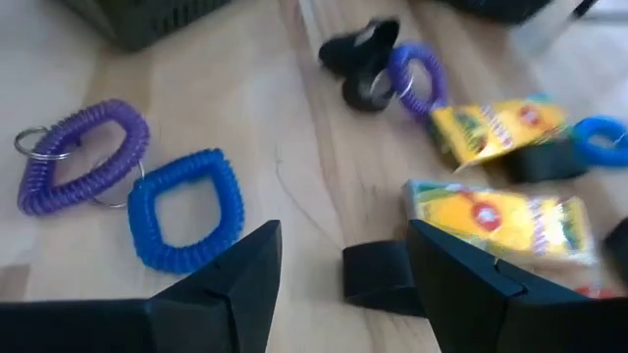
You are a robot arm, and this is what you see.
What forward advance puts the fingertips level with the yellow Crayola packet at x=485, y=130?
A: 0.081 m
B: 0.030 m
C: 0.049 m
A

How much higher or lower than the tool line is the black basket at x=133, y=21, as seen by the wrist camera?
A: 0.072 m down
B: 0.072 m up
B

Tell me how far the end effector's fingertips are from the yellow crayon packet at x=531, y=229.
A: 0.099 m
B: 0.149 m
A

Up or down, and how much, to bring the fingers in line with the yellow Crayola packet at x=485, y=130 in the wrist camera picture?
0.017 m up

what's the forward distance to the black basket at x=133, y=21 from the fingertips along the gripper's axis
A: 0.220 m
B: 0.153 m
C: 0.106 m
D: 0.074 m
D

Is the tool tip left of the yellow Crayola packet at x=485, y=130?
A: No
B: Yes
B

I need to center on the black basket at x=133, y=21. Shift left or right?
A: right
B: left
B

